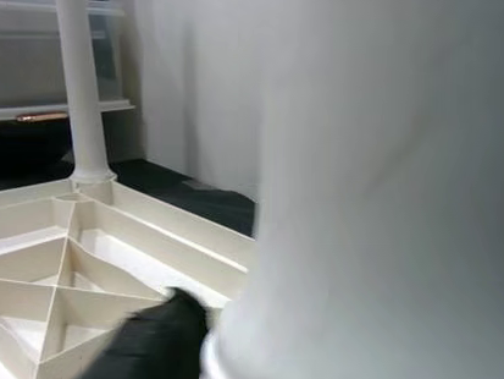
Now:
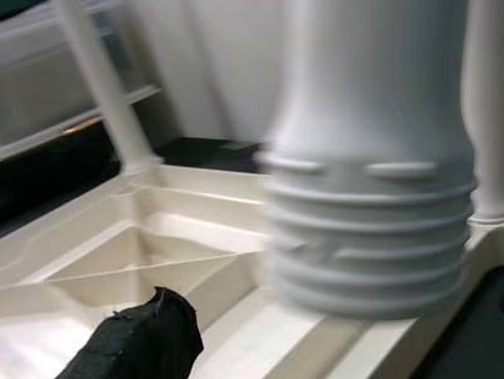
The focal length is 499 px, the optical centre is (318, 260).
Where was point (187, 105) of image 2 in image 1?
[158, 130]
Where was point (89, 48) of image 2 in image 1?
[78, 46]
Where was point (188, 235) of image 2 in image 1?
[123, 263]
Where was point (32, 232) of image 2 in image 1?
out of view
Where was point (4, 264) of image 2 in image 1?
out of view
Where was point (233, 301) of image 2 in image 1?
hidden
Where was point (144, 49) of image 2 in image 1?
[132, 64]
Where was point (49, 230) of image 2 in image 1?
out of view
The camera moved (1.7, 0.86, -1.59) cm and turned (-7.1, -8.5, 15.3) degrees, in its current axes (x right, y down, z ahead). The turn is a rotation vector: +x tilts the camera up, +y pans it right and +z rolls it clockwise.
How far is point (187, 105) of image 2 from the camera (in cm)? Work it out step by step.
Same point in image 1: (158, 130)
Lens distortion: small
Without the rotation = (158, 130) rotated by (7.1, 8.5, -15.3) degrees = (195, 107)
Shift in x = 195 - 187 = 8 px, too small to triangulate
Depth ≈ 77.6 cm
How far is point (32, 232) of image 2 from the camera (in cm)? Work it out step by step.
Same point in image 1: out of view, so can't triangulate
Depth ≈ 52.6 cm
